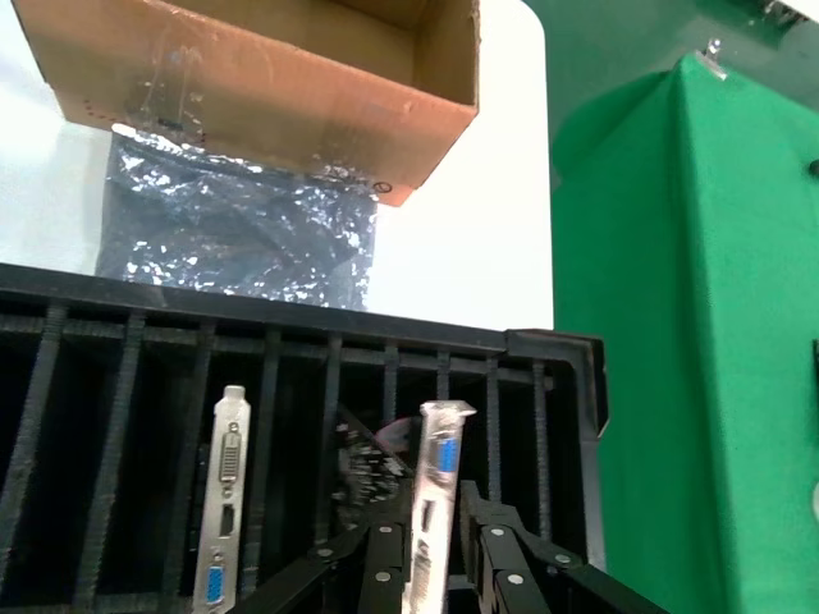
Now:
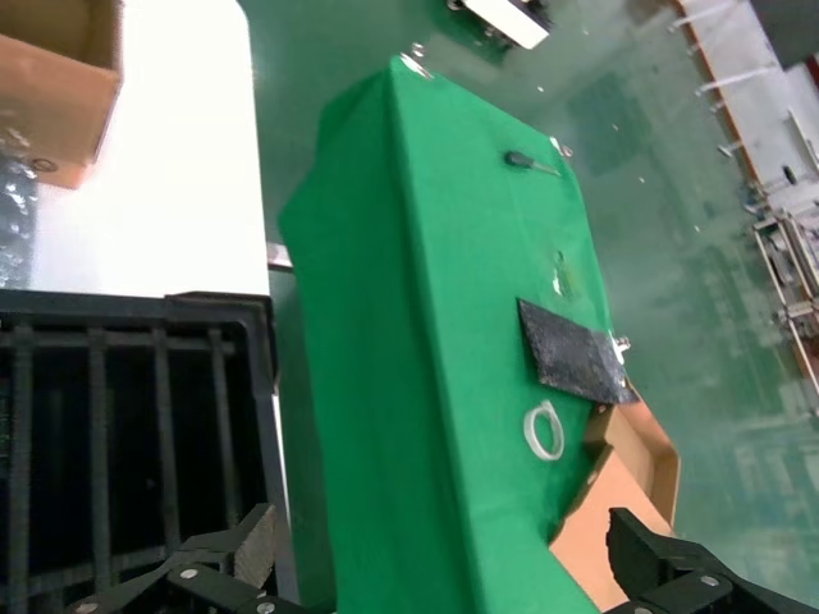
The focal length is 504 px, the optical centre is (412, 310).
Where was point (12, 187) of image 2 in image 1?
[358, 208]
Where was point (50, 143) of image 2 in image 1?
[396, 170]
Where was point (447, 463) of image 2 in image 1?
[713, 523]
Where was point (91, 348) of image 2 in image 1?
[439, 372]
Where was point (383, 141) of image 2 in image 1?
[663, 151]
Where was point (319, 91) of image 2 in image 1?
[564, 90]
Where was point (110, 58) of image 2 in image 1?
[471, 94]
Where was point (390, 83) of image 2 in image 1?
[680, 86]
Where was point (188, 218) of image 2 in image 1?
[486, 236]
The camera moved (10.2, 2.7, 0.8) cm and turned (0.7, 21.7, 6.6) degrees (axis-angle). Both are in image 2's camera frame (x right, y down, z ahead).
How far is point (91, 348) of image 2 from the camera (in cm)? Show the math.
Same point in image 1: (439, 372)
Lens distortion: small
Without the rotation = (439, 372) rotated by (-0.7, -21.7, -6.6) degrees = (250, 389)
Shift in x = 250 - 91 = 159 px
Pixels from centre = 250 - 412 = -162 px
Depth = (focal length * move right - pixels from centre * move ahead) / shift = (504 * 10.2 - (-162) * 0.8) / 159 = (5140.8 - (-129.6)) / 159 = 5270.4 / 159 = 33.1 cm
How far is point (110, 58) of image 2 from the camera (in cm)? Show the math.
Same point in image 1: (471, 94)
Lens distortion: small
Without the rotation = (471, 94) rotated by (-0.7, -21.7, -6.6) degrees = (251, 99)
Shift in x = 251 - 110 = 141 px
Pixels from centre = 251 - 412 = -161 px
Depth = (focal length * move right - pixels from centre * move ahead) / shift = (504 * 10.2 - (-161) * 0.8) / 141 = (5140.8 - (-128.8)) / 141 = 5269.6 / 141 = 37.4 cm
